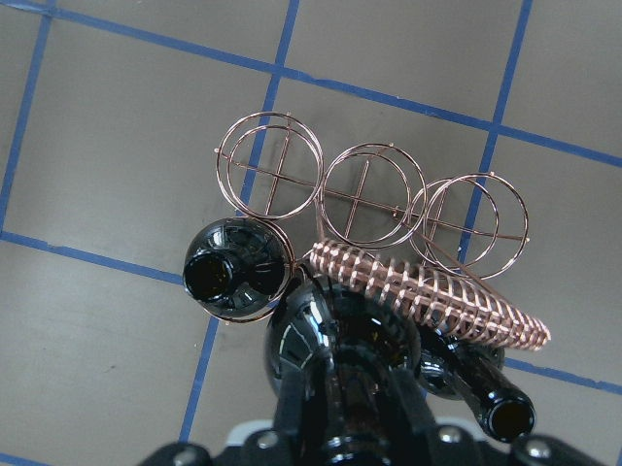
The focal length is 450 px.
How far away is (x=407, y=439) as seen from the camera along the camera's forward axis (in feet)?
0.373

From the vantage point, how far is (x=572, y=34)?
0.467 m

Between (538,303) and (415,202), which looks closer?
(415,202)

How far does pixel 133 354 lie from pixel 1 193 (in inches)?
8.61

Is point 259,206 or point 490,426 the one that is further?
point 259,206

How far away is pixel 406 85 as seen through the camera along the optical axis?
0.468 m

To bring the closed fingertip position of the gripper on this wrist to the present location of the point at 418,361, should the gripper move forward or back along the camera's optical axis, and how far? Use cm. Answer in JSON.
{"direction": "forward", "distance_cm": 4.4}

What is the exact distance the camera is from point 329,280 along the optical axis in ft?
0.669

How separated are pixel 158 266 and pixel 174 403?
0.150m

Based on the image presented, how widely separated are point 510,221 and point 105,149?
433mm

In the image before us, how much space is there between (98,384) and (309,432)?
447 millimetres

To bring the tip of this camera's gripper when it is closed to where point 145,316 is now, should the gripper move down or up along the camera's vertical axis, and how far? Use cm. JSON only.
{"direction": "down", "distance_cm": 3.2}

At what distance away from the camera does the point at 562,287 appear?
1.585 ft

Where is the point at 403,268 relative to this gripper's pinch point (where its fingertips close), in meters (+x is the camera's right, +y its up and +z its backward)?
(0.021, 0.046, -0.005)

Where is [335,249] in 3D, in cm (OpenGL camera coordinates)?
(0.7, -0.7, -16.5)

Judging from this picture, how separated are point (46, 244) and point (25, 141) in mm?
109

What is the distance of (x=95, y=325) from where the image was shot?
0.478 meters

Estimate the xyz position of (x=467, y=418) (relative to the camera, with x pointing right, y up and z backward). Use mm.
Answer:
(164, -205, -486)

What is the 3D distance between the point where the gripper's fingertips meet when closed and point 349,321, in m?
0.033

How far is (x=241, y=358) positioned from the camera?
482 millimetres

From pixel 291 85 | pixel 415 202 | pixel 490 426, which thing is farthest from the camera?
pixel 291 85

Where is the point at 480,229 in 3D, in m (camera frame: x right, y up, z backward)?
(0.174, 0.001, -0.478)

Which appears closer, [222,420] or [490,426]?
[490,426]

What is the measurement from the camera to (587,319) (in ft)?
1.594

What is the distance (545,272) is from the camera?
0.482 meters

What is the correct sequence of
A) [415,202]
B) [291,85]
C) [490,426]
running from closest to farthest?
[490,426], [415,202], [291,85]

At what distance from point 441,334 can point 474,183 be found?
210 millimetres
